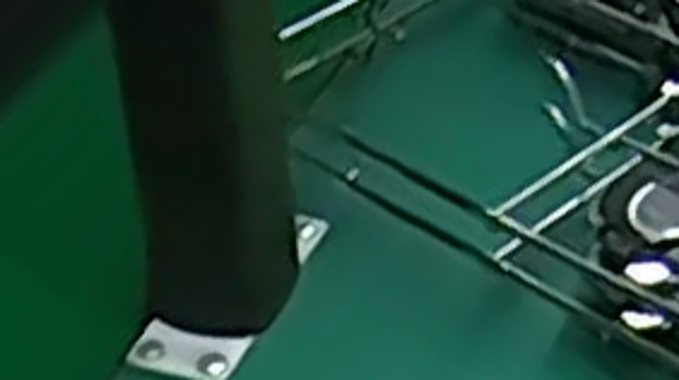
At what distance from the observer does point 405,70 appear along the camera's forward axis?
72.7cm

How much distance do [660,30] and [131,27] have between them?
294 mm

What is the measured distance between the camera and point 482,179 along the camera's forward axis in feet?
2.279

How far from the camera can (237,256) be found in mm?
579

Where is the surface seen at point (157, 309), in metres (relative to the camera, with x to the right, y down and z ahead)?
(-0.068, 0.045, 0.606)

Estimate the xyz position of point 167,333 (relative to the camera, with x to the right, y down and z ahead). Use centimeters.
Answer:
(-6.5, 5.4, 60.4)

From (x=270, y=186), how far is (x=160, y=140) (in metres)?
0.051

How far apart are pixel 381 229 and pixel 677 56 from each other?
182mm

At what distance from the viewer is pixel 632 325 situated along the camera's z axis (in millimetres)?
567

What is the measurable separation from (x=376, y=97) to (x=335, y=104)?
25 millimetres

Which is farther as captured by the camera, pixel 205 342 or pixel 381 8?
pixel 381 8

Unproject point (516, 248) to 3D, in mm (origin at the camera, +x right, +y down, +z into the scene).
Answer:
(66, 22, 589)

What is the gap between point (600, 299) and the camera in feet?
1.876

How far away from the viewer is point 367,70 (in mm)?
745

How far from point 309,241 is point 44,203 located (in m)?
0.131

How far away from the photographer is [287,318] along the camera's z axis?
1.985 ft

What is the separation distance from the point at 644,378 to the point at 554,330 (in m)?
0.038

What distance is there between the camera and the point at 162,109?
1.783ft

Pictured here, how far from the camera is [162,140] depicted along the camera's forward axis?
550mm
